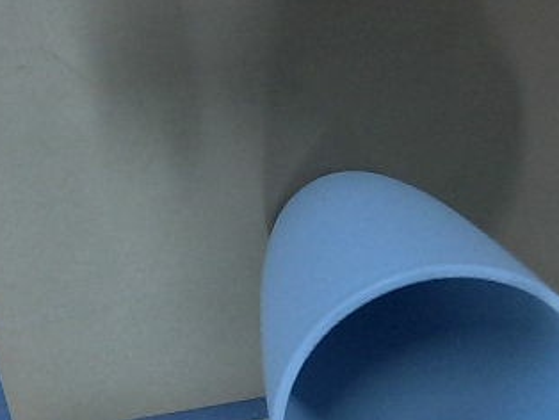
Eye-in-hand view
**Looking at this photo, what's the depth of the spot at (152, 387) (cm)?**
30.3 cm

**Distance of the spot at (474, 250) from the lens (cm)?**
19.9 cm

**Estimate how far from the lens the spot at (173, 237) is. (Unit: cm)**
28.3 cm

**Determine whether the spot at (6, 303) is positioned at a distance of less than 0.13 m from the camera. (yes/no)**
no

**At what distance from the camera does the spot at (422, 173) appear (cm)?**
28.6 cm

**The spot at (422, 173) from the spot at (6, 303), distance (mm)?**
150 mm

